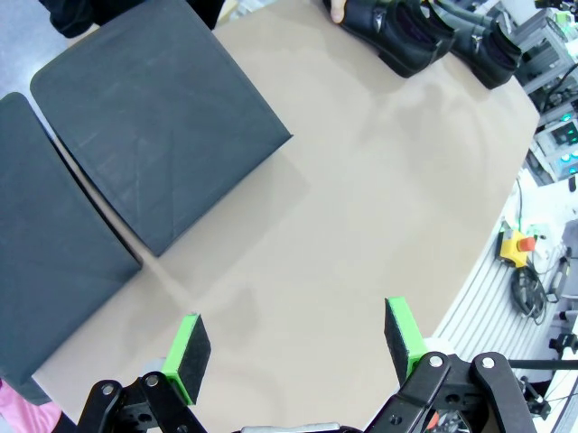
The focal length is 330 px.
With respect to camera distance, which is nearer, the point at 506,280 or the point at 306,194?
the point at 306,194

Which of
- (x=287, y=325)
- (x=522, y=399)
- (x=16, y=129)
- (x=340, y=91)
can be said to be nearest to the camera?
(x=522, y=399)

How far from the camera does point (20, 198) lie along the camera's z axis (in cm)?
25.2

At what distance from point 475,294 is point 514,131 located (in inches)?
16.25

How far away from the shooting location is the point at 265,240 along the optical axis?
0.422 m

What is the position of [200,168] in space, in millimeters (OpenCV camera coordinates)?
(-99, -58, 342)

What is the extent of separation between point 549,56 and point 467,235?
2581 millimetres

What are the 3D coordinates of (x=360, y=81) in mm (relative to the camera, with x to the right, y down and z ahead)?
(120, -242, 521)

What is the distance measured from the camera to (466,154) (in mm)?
571

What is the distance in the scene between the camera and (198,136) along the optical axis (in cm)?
34.0

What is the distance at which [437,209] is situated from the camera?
520 mm

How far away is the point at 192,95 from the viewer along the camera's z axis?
1.102ft

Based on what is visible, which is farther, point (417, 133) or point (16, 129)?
point (417, 133)

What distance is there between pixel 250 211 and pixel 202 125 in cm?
13.0

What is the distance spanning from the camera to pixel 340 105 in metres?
0.496

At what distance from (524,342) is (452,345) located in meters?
0.322

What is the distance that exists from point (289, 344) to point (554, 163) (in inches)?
123.31

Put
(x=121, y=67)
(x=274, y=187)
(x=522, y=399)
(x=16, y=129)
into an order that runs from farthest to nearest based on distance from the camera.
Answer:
(x=274, y=187) > (x=121, y=67) > (x=16, y=129) > (x=522, y=399)

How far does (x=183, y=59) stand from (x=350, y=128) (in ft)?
0.902

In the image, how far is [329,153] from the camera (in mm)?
473

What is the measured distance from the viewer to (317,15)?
523 millimetres

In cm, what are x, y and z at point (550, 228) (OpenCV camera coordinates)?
(70.9, 1.8, 69.7)

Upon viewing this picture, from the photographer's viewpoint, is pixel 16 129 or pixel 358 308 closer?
pixel 16 129
